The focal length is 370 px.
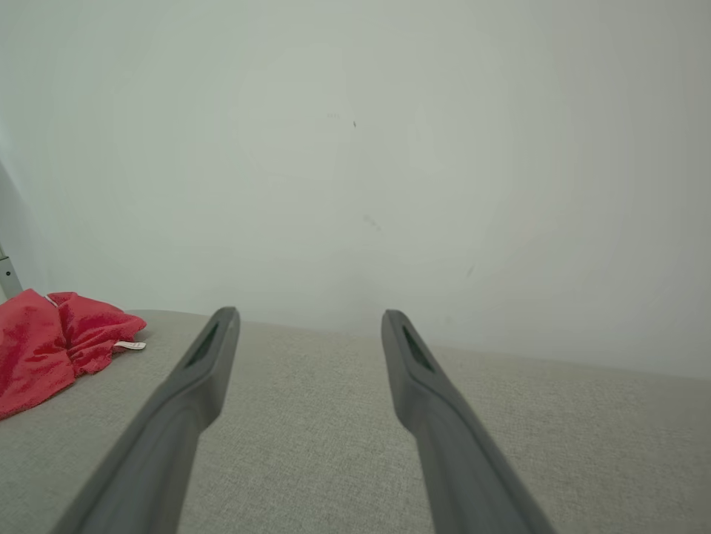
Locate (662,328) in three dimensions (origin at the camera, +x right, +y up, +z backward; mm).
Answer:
(433, -88, -550)

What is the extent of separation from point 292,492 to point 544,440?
17.4cm

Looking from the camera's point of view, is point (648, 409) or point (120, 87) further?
point (120, 87)

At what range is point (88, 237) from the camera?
0.875m

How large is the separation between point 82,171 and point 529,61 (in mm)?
935

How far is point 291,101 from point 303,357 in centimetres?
43.2

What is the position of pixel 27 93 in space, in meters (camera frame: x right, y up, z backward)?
(-0.787, 0.420, -0.764)

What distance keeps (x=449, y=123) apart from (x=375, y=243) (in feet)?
0.712

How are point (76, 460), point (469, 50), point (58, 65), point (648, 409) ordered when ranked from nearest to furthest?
point (76, 460), point (648, 409), point (469, 50), point (58, 65)

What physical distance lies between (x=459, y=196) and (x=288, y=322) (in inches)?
16.43

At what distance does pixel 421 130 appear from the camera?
0.550m

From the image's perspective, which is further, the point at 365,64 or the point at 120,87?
the point at 120,87

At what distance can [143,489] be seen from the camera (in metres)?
0.055

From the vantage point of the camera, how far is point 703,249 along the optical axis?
500 millimetres

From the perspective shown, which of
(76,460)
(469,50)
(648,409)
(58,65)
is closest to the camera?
(76,460)

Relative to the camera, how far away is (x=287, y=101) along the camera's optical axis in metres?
0.594

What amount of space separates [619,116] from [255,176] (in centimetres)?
54.4

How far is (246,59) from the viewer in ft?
1.931

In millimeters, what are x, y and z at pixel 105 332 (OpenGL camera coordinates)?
(-280, -74, -375)

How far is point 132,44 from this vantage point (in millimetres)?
639

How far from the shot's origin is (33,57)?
720mm

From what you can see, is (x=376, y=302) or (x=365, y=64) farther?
(x=376, y=302)

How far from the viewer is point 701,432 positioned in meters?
0.270
